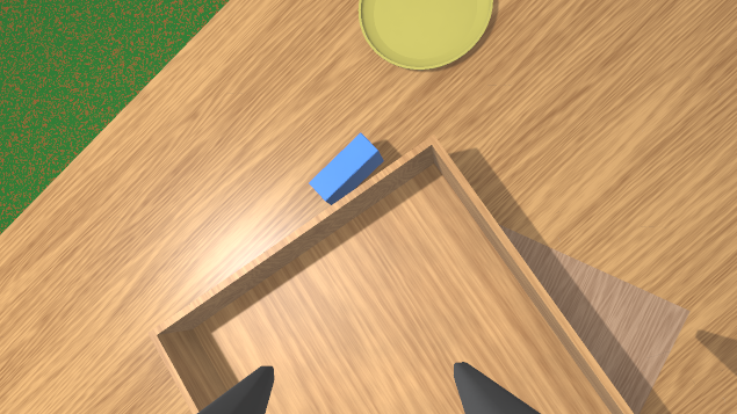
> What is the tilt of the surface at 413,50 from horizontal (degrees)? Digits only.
0
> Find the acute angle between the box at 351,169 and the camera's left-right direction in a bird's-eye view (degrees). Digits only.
43
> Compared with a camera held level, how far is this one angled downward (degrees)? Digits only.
77
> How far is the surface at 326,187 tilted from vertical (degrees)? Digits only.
89
